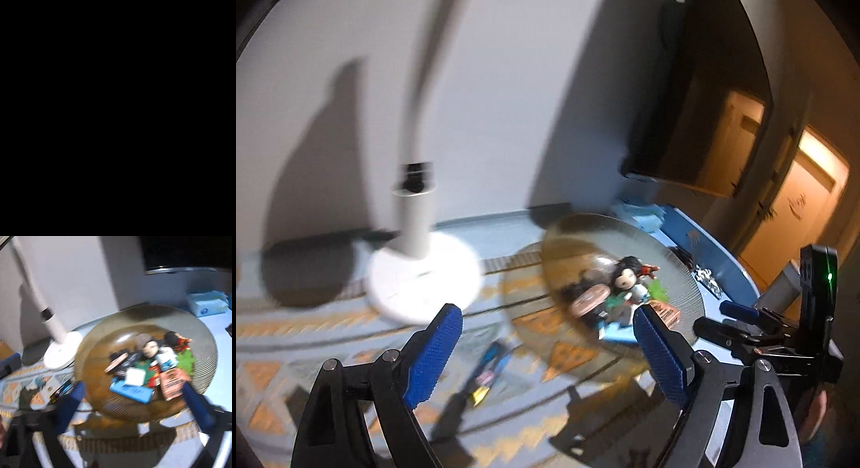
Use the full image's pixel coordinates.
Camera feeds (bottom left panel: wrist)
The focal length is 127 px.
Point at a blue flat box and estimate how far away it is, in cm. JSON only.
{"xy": [130, 391], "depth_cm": 21.1}
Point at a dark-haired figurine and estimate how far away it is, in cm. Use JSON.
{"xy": [152, 348], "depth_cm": 24.1}
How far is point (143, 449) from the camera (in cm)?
15.5
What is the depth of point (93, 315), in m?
0.409
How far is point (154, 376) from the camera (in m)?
0.236
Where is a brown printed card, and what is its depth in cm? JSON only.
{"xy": [171, 383], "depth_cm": 19.2}
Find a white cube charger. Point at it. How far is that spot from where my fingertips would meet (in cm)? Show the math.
Where the fingertips would meet: pixel (132, 381), depth ~ 12.9 cm
White cube charger: pixel (136, 376), depth ~ 20.8 cm
Forward = object depth - fingertip depth = 20.8 - 12.9 = 7.9 cm
Right of the fingertips ~ 0.6 cm
Down from the fingertips ~ 1.3 cm
Total distance = sqrt(forward**2 + right**2 + down**2) = sqrt(7.9**2 + 0.6**2 + 1.3**2) = 8.0 cm
